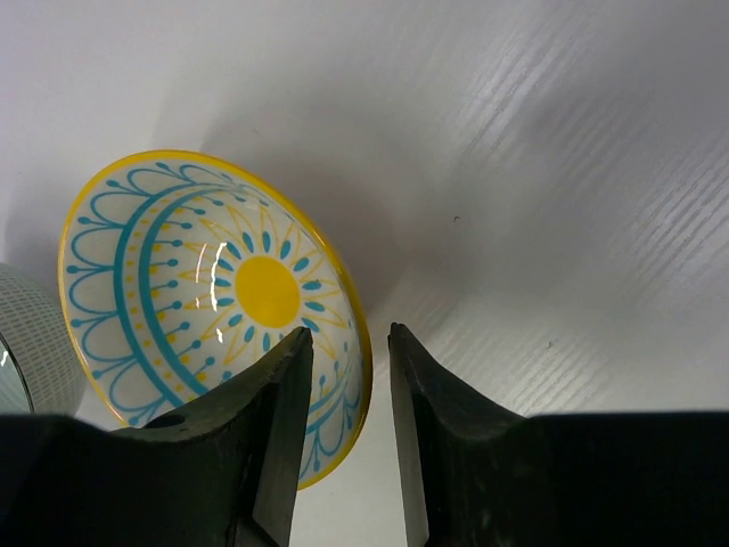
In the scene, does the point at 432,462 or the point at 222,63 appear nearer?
the point at 432,462

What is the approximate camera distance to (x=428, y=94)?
0.485ft

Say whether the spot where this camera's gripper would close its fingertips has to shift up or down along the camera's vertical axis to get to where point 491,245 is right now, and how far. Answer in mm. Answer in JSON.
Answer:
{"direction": "up", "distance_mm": 30}

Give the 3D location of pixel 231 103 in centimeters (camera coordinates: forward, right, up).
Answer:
(17.3, -5.2, 6.7)

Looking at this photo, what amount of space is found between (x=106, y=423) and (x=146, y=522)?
0.873ft

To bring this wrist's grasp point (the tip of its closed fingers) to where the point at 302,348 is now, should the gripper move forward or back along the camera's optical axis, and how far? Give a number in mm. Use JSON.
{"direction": "back", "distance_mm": 25}

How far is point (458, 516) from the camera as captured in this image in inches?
2.20

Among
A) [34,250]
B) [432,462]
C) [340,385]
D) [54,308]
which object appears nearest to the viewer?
[432,462]

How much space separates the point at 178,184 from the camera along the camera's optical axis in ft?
0.47

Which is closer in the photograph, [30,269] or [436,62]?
[436,62]

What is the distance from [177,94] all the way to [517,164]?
136 mm

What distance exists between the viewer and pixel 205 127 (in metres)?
0.18

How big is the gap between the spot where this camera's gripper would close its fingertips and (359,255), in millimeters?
37

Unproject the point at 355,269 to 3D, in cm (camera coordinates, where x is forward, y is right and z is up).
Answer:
(17.6, -0.4, 0.3)

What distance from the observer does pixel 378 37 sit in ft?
0.48

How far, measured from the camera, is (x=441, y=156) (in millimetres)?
152

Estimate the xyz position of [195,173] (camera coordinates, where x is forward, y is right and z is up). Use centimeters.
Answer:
(13.4, -5.1, 3.1)

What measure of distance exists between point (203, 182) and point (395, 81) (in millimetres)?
72

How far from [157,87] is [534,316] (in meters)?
0.17

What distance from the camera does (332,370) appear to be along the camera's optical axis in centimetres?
17.3

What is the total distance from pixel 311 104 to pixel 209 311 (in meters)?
0.10

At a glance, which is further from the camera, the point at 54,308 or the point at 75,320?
the point at 54,308

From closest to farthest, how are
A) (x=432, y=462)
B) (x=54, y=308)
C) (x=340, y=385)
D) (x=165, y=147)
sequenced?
(x=432, y=462), (x=340, y=385), (x=165, y=147), (x=54, y=308)

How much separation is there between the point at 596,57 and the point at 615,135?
2.3cm

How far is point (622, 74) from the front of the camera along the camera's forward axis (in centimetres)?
12.8

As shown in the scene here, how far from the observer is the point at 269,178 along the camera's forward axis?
177 millimetres

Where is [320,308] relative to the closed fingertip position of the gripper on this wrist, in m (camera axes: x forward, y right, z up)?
(0.029, -0.013, 0.007)
